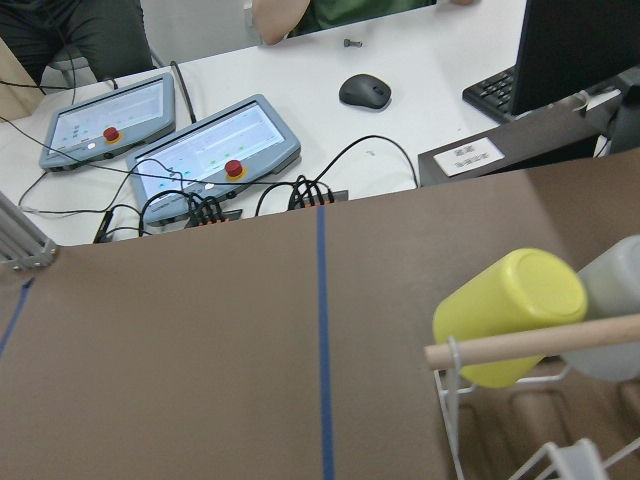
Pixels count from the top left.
(1) The cup is the destination. Which way should the mouse be pushed: left or right?
(A) left
(B) right
Solution: (B)
(2) Which way does the small white label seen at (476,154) need to move relative to the camera to reach the cup, farther or closer?
(A) closer
(B) farther
Solution: (A)
(3) For the small white label to reach the cup, which vertical direction in the image does it need to move?
(A) down
(B) up
Solution: (A)
(4) Does the mouse measure over 2.8 cm across?
(A) No
(B) Yes
Solution: (B)
